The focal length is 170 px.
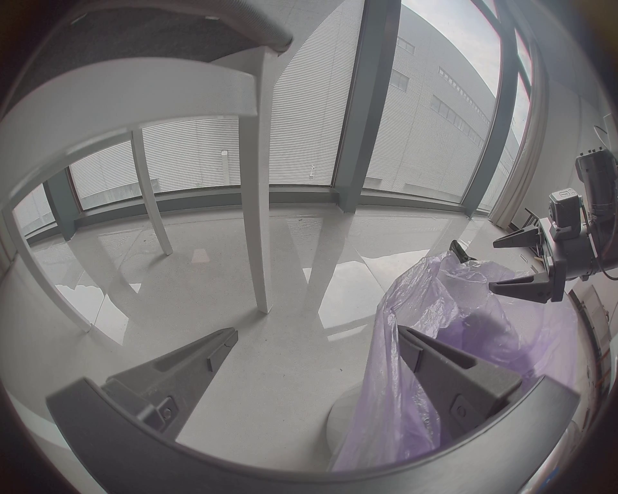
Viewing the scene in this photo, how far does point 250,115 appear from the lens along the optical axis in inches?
5.05

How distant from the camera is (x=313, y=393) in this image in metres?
0.240

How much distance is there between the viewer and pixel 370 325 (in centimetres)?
36.2

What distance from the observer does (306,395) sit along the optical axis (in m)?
0.237

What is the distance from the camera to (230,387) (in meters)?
0.225

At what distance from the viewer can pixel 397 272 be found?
1.699ft

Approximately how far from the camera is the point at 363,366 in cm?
28.7

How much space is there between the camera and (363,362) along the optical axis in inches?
11.53
